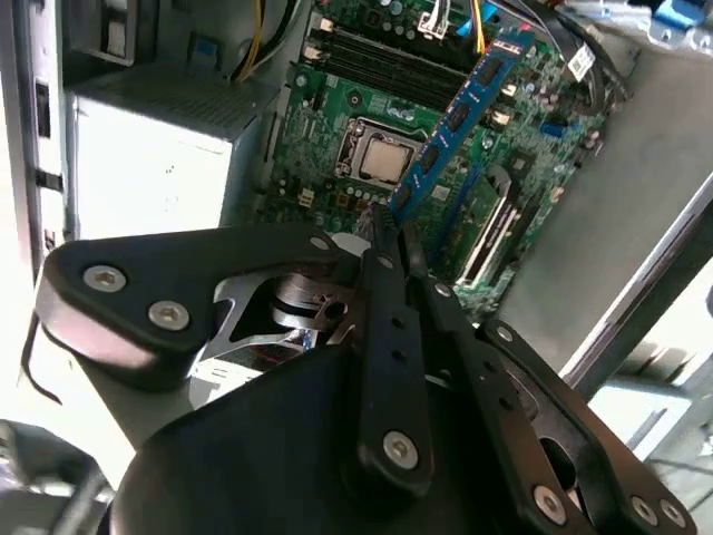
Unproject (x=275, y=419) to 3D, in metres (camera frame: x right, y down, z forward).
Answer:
(-0.013, 0.025, 0.069)

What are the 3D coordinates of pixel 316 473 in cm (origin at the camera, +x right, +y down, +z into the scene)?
(-0.6, 3.1, 6.4)

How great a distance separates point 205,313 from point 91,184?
0.199 meters

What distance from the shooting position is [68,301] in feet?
0.227

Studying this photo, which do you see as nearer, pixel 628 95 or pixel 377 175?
pixel 628 95

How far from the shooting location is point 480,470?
0.075m

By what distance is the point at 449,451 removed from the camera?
78mm

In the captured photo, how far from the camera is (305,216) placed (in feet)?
1.303

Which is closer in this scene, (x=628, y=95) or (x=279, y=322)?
(x=279, y=322)

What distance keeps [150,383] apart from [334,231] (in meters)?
0.336

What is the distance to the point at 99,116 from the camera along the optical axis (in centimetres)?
21.6

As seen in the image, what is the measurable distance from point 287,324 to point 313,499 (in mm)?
57

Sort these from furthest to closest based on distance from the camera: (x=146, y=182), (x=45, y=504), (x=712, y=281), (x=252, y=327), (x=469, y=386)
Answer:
(x=45, y=504), (x=712, y=281), (x=146, y=182), (x=252, y=327), (x=469, y=386)

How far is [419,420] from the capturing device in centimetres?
7.3

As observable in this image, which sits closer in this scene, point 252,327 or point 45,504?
point 252,327

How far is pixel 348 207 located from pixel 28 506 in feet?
8.853

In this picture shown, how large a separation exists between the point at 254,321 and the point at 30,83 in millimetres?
179

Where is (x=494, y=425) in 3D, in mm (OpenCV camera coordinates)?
(25, 29, 78)

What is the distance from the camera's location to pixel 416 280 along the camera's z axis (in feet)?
0.431

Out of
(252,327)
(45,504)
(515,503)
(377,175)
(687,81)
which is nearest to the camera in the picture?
(515,503)

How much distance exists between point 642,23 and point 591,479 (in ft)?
0.676

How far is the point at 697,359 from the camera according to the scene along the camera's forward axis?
19.22 inches

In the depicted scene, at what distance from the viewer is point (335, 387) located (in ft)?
0.266
